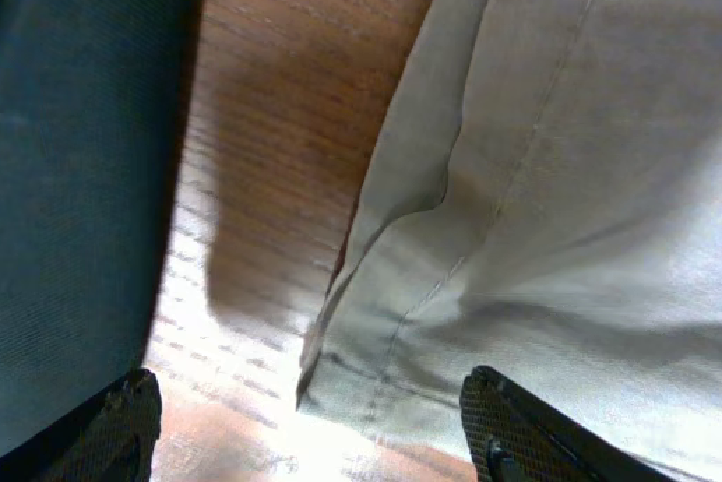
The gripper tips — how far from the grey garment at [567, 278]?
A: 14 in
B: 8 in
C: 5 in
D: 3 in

D: 3 in

